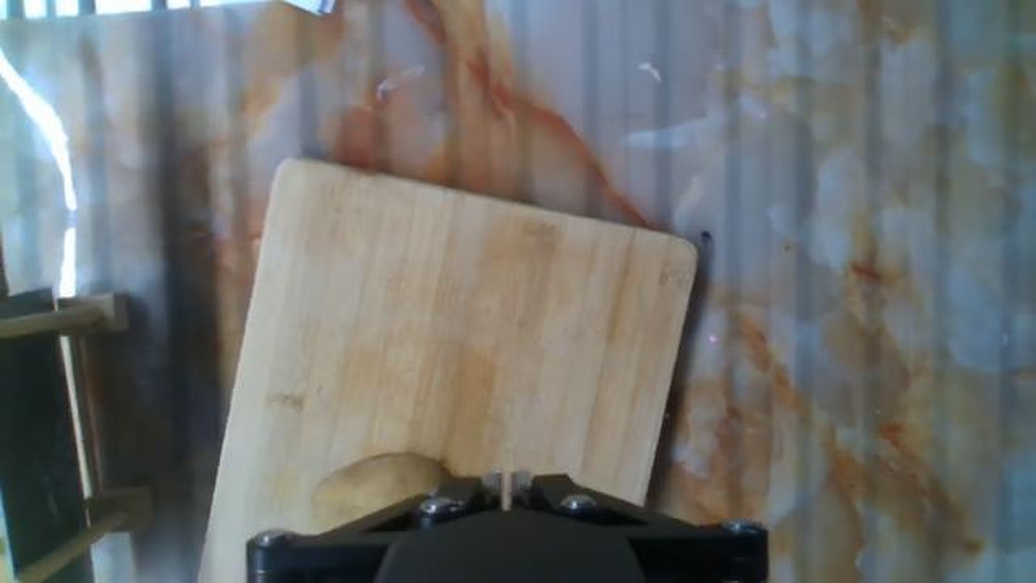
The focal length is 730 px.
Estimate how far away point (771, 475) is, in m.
0.430
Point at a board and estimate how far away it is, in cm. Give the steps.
Position in the image: (465, 316)
Edges: (239, 367), (655, 447)
Apparent size = sqrt((655 - 239)^2 + (447 - 367)^2) = 424 px
True size ≈ 23.5 cm
Distance = focal length * true size / apparent size = 730 * 23.5 / 424 = 40.5 cm
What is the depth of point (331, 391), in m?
0.405
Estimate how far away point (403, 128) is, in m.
0.414
